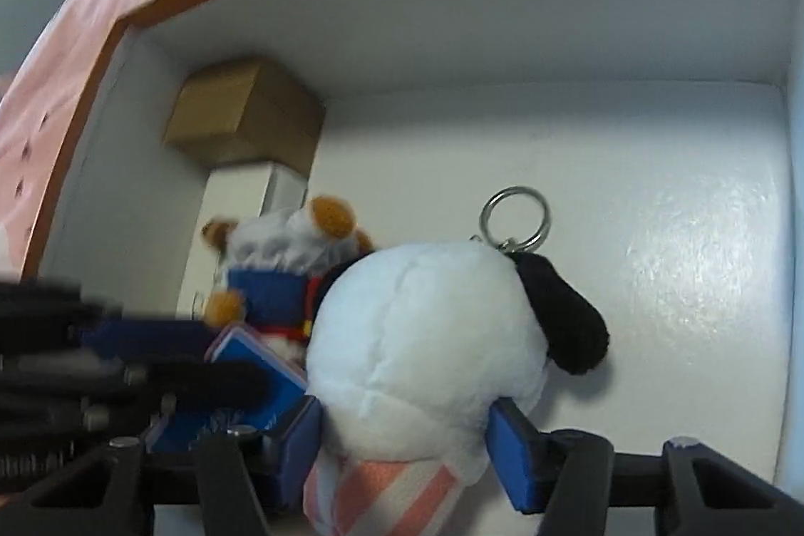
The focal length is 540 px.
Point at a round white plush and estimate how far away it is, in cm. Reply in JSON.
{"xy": [424, 333], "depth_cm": 13.9}
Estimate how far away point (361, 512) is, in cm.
13.3
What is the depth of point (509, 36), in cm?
19.5
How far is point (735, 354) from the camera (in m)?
0.16
